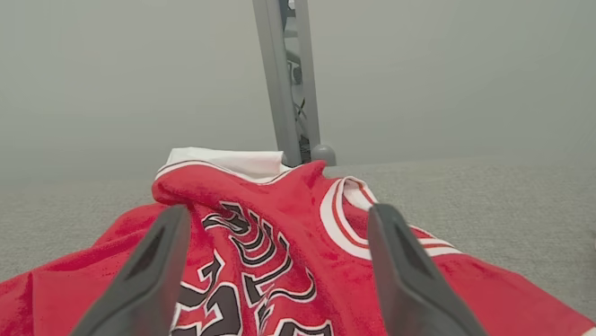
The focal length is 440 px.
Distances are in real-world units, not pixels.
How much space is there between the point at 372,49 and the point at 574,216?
0.390 metres

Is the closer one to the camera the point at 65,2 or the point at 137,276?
the point at 137,276

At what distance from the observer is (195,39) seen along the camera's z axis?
0.634 m

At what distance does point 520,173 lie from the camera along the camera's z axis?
379mm

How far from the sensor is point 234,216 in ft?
1.036

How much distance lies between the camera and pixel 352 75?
0.663 meters

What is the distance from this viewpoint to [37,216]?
396mm

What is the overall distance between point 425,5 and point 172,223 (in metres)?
0.589

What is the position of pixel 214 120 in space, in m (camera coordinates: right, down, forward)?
(-0.132, -0.074, 0.701)

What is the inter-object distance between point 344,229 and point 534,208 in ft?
0.461

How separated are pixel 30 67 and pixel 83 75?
8.6cm

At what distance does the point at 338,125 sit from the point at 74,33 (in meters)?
0.426

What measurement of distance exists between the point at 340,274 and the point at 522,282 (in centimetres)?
9.2

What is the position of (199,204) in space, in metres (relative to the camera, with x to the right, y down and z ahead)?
(-0.073, 0.028, 0.332)

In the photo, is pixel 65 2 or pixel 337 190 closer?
pixel 337 190

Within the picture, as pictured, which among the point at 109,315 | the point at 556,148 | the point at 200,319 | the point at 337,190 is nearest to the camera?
the point at 109,315

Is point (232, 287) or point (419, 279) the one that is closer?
point (419, 279)

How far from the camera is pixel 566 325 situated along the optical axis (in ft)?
0.698

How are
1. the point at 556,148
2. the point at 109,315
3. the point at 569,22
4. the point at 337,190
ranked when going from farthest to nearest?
the point at 556,148
the point at 569,22
the point at 337,190
the point at 109,315

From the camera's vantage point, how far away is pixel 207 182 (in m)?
0.329

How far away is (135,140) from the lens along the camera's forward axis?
28.60 inches

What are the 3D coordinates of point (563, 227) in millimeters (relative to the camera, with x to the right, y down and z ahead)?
(174, 39, 305)

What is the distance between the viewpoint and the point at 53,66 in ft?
2.183
